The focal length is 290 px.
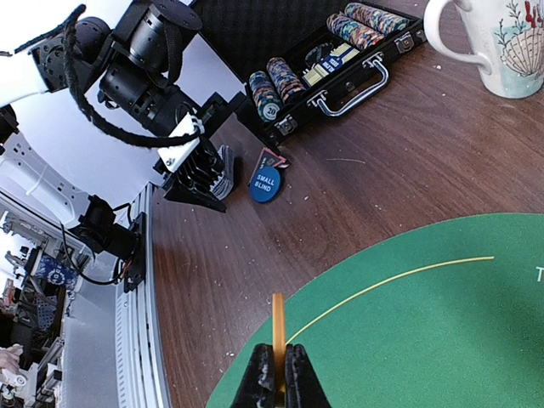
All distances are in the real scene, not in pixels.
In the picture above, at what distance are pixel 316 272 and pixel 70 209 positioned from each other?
0.42 m

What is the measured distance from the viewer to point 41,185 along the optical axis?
365mm

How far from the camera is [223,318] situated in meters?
0.31

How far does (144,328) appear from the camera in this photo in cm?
40.0

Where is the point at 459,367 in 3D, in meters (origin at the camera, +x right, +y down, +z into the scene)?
(0.125, 0.113, 0.147)

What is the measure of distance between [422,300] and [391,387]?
0.07 m

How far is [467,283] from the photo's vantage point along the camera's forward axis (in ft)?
0.57

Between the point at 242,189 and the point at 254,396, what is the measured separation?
36.5 centimetres

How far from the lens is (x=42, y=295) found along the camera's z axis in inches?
95.68

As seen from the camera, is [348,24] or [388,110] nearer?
[388,110]

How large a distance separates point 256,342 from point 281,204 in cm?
16.4

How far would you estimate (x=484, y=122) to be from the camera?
223mm

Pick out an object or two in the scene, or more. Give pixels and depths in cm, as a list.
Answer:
- orange disc (278, 336): 8.9 cm

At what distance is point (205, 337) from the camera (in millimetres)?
313

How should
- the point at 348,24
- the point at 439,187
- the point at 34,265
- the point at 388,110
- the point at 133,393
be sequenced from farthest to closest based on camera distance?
the point at 34,265 > the point at 348,24 > the point at 133,393 > the point at 388,110 > the point at 439,187

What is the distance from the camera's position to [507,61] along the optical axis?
17.8 cm

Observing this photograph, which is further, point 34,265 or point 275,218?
point 34,265

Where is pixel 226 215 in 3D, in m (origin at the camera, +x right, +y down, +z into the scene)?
(-0.071, 0.019, 0.409)
